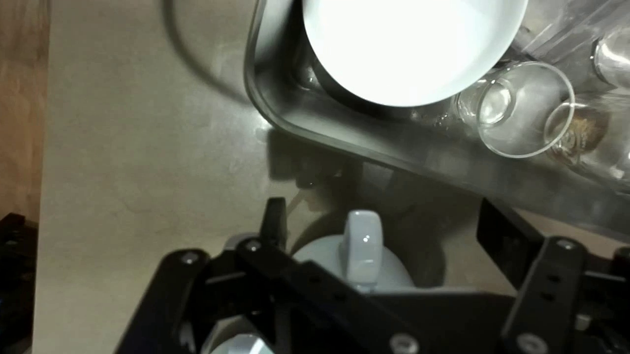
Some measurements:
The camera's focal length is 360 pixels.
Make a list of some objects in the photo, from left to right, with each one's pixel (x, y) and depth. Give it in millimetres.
gray metal tray: [288, 85]; 304 mm
white bowl: [399, 53]; 280 mm
clear drinking glass: [510, 108]; 338 mm
clear drinking glass: [595, 145]; 341 mm

